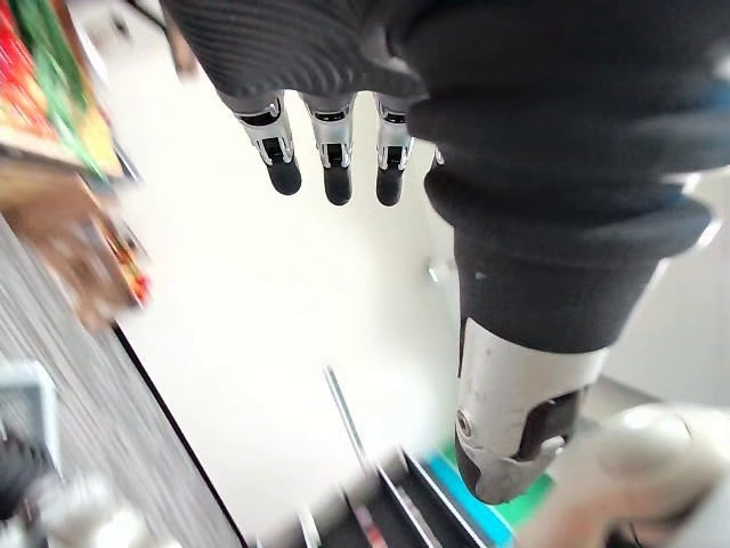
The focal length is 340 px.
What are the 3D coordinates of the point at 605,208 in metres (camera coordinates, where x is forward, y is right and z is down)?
(0.055, 0.037, -0.012)

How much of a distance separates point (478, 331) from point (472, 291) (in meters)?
0.011

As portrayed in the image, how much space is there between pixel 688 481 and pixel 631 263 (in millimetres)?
114

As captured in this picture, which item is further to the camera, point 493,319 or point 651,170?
point 493,319

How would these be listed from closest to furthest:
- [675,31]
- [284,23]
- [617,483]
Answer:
[675,31] < [284,23] < [617,483]

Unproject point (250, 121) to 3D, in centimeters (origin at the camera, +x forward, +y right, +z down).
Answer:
(12.6, -4.5, -5.9)

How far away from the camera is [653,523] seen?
4.76 inches

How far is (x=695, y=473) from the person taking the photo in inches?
4.61

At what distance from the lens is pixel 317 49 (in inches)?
2.79

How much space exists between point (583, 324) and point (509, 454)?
0.049m

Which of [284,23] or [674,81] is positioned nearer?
[674,81]

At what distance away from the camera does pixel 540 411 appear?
8.5cm

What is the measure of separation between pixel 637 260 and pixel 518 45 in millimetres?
39

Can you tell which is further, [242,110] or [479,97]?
[242,110]

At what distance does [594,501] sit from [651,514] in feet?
0.058

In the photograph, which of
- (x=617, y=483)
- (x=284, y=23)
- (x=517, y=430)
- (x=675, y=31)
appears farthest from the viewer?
(x=617, y=483)

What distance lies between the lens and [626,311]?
67 millimetres

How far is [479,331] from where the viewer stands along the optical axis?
80 mm

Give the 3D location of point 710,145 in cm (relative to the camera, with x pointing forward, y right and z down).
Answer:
(4.7, 4.7, -1.9)

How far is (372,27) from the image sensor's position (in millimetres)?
62

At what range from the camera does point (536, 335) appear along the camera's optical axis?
0.072 meters

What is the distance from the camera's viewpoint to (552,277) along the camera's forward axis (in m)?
0.064

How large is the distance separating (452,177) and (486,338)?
37 millimetres
